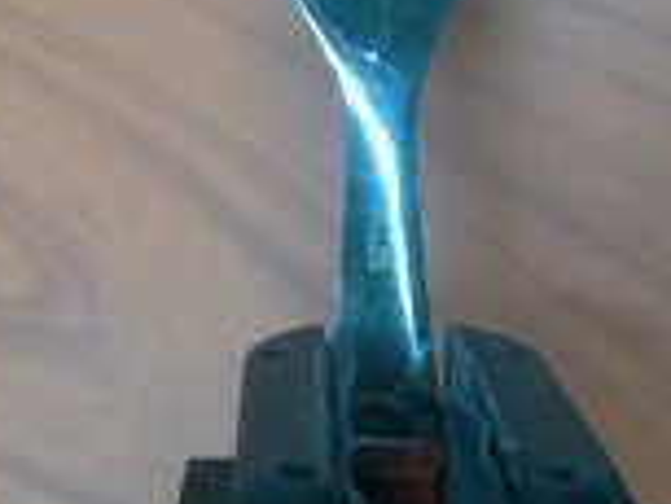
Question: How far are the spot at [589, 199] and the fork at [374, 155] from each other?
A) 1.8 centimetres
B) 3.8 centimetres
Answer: B)

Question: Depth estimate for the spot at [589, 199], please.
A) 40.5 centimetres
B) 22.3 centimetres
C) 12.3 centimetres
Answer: C)

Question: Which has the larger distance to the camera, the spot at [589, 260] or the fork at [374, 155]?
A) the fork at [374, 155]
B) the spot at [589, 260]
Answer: B)

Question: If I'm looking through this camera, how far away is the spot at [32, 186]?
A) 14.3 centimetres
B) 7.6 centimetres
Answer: A)

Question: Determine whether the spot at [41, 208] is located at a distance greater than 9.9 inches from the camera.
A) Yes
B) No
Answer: B)

